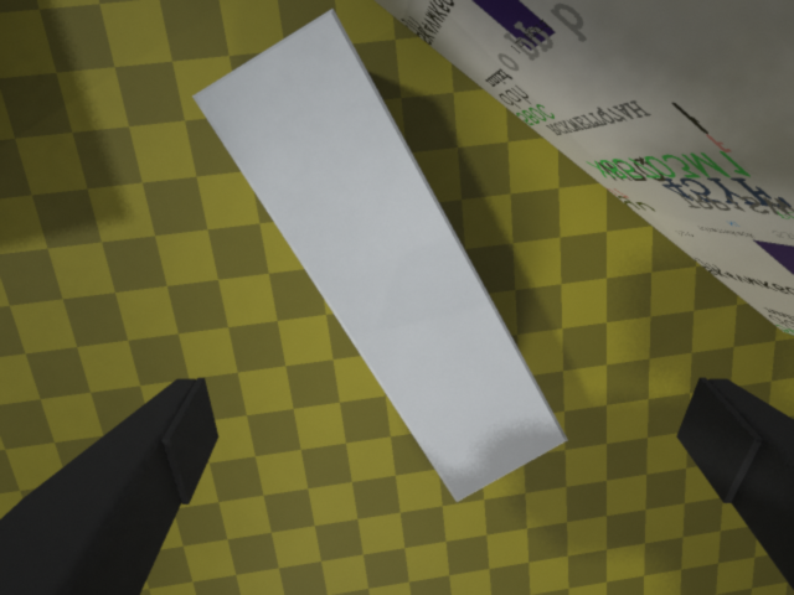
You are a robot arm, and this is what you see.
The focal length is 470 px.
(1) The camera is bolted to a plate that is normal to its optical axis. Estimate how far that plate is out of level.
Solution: 15°.
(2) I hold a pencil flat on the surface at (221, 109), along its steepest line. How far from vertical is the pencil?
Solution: 90°.
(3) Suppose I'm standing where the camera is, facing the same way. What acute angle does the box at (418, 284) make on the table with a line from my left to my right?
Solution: 60°.
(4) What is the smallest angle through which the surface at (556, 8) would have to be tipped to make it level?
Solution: 90°.
